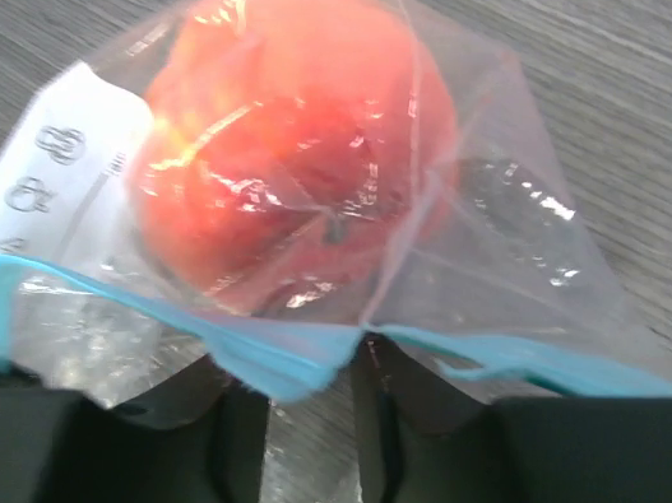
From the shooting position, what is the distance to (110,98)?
0.383 ft

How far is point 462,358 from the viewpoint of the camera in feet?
0.44

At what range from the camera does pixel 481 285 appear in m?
0.15

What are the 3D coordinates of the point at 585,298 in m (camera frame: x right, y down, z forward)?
(0.073, 0.014, 0.147)

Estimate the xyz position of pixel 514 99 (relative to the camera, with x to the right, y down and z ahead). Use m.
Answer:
(0.055, -0.047, 0.156)

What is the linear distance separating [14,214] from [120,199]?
0.88 inches

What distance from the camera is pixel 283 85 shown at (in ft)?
0.43

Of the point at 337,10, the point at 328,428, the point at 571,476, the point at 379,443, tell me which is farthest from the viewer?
the point at 328,428

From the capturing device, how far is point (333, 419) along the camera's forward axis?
0.16 metres

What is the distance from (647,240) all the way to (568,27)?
0.227ft

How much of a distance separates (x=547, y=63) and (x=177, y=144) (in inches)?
4.50

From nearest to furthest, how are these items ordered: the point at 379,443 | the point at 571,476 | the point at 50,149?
the point at 571,476
the point at 379,443
the point at 50,149

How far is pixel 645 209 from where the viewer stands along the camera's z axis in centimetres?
14.8

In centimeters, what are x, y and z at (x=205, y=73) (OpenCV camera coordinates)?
(-3.4, -4.6, 13.0)

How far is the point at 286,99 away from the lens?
130 millimetres

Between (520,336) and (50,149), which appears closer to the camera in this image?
(50,149)

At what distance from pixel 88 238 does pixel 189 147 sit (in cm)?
3.3

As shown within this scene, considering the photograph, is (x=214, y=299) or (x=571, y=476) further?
(x=214, y=299)

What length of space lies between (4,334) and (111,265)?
0.03 m

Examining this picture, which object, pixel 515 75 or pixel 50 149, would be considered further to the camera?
pixel 515 75

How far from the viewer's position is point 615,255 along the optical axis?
0.486 feet

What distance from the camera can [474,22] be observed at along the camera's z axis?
162 mm

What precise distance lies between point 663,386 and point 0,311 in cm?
17.1
